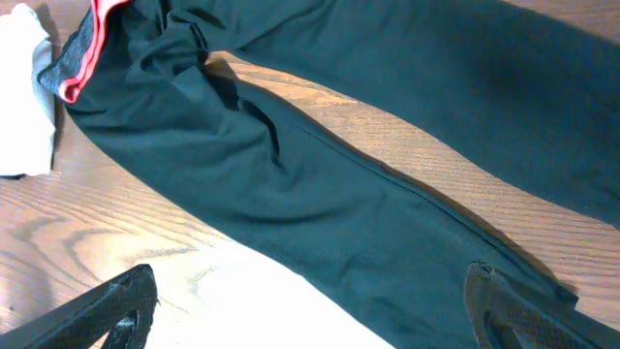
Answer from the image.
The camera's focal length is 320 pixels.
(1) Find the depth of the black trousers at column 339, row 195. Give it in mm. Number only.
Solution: 316
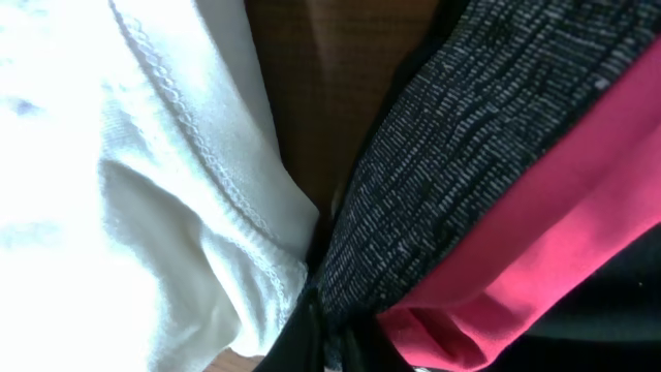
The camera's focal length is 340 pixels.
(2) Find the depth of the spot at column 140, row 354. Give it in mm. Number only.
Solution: 72
